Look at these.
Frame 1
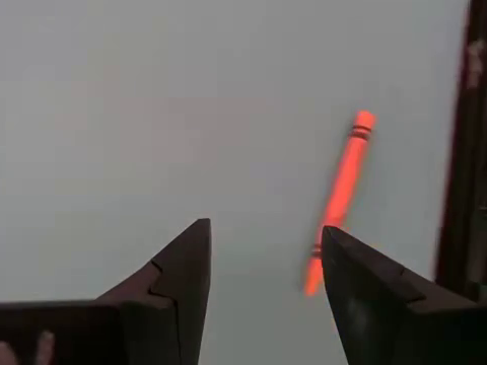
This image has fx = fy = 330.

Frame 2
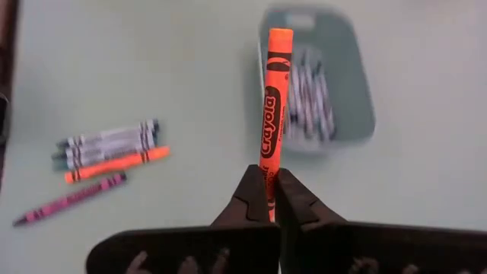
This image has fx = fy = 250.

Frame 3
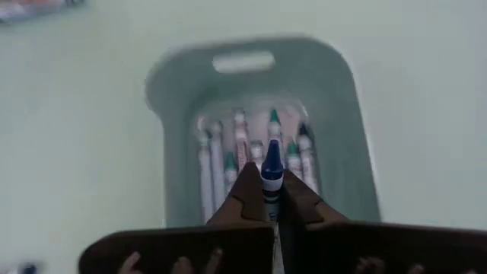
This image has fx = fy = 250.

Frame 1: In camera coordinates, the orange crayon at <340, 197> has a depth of 144 mm.
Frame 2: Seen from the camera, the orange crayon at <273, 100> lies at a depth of 93 mm.
